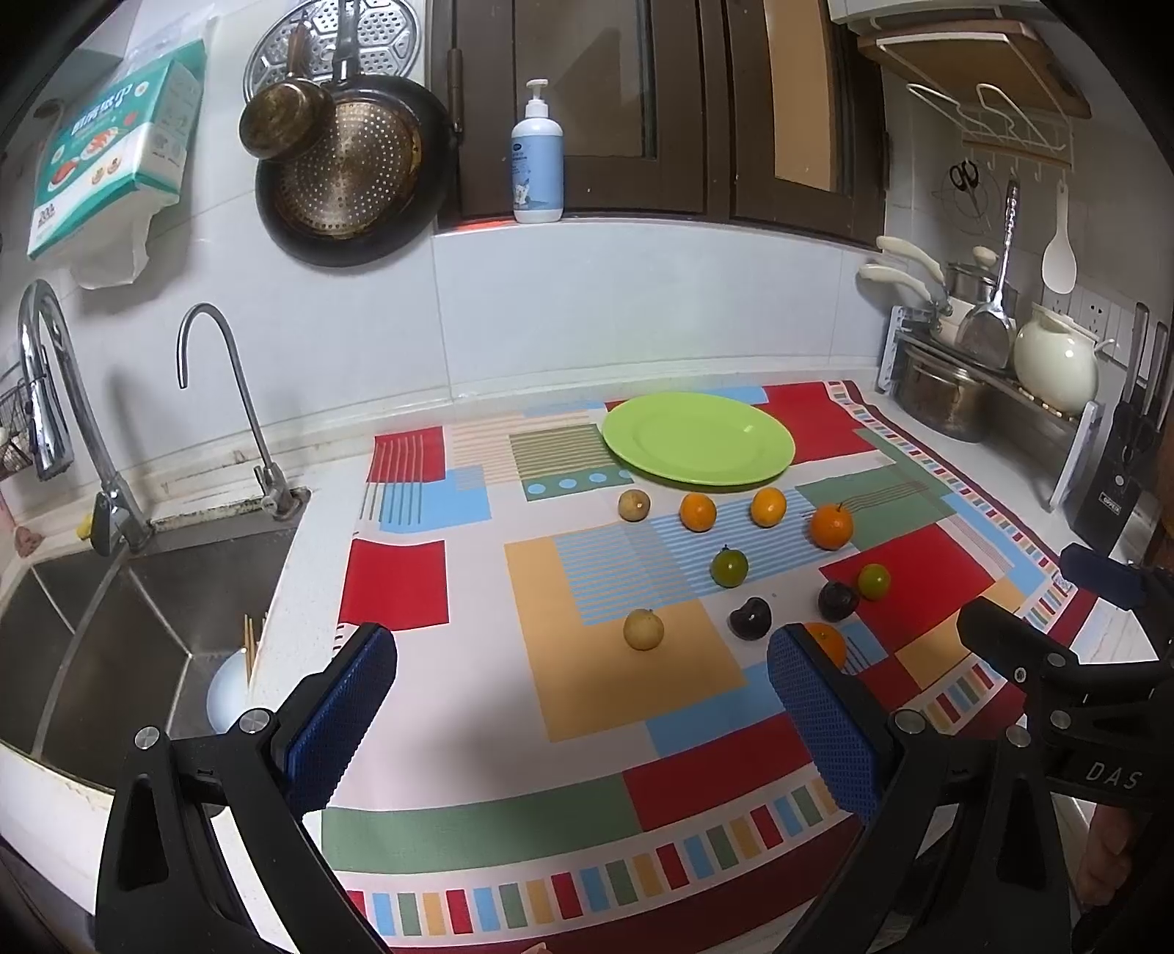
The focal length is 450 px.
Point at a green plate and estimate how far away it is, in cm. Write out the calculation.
Position in the image: (690, 439)
Opposite edges: (602, 427), (795, 450)
Size in pixels = √((795 - 602)² + (450 - 427)²) = 194 px
True size ≈ 21.9 cm
Distance = focal length × true size / size in pixels = 450 × 21.9 / 194 = 50.8 cm
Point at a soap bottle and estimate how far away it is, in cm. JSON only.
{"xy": [536, 150], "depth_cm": 39.1}
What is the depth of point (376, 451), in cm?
48.7
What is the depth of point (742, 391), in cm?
60.3
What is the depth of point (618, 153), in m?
0.473
